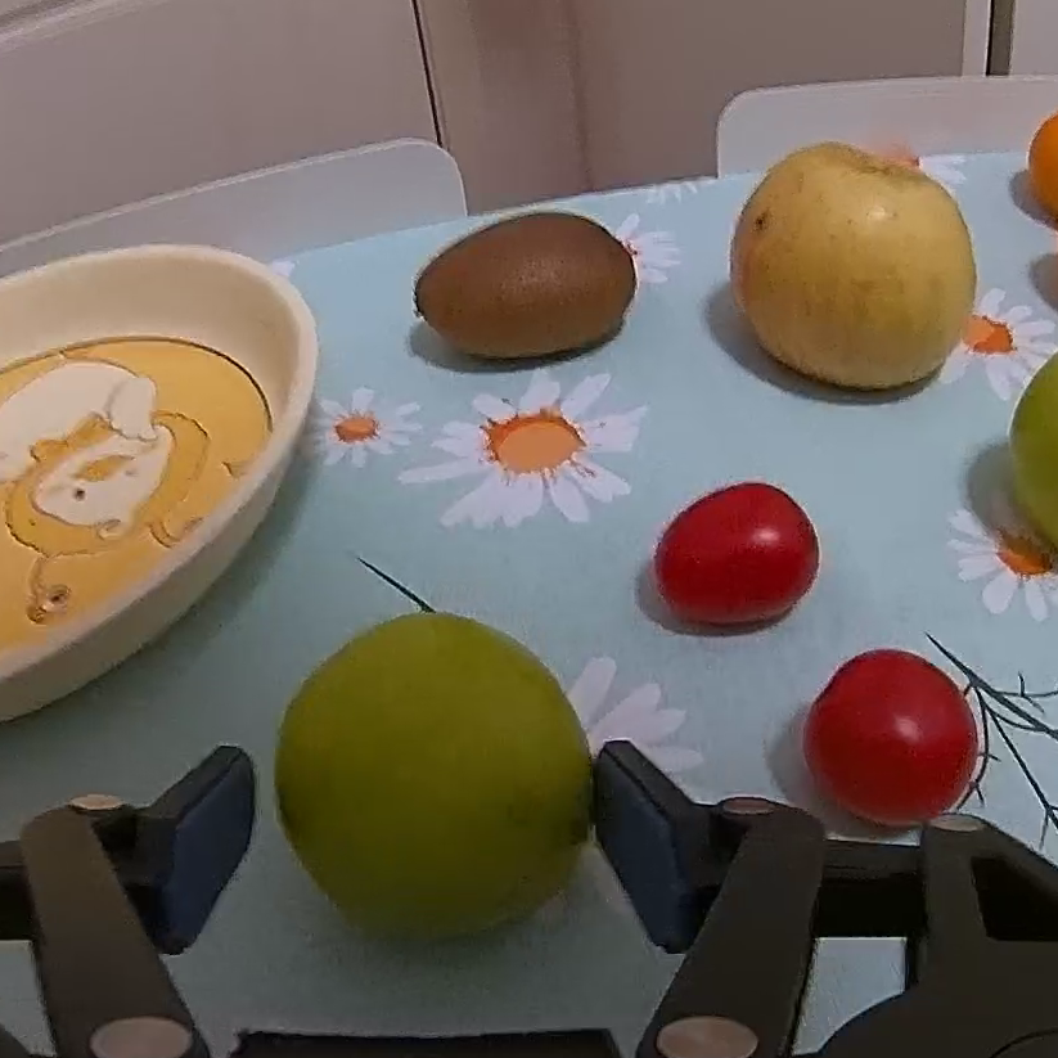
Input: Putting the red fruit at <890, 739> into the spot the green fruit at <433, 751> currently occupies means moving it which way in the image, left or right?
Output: left
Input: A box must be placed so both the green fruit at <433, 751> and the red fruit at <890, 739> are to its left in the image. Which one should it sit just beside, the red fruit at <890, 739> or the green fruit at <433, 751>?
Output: the red fruit
